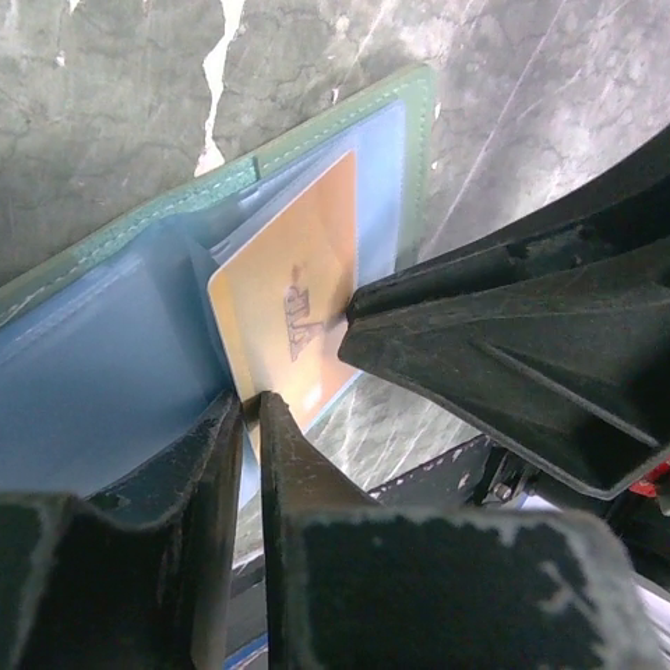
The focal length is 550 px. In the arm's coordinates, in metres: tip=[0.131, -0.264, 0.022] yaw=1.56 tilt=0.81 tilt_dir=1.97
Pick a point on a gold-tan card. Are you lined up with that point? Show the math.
Gold-tan card: at (279, 296)
Where the gripper would land if it went straight down: (238, 380)
Offset right in the picture ≈ 0.006 m
Offset up in the picture ≈ 0.030 m
Picture right, in the arm's axes = (cos(yaw), sin(yaw)) = (cos(1.56), sin(1.56)) = (0.011, 1.000)
Picture up, in the arm's axes = (-sin(yaw), cos(yaw)) = (-1.000, 0.011)
Move = offset right × picture right + offset up × picture up = 0.006 × (0.011, 1.000) + 0.030 × (-1.000, 0.011) = (-0.030, 0.006) m
Target = tip + move = (0.131, -0.264) + (-0.030, 0.006) = (0.101, -0.258) m
Length of the move = √((-0.030)² + 0.006²) = 0.031 m
Lined up (within 0.02 m)? 0.031 ≥ 0.02, so no
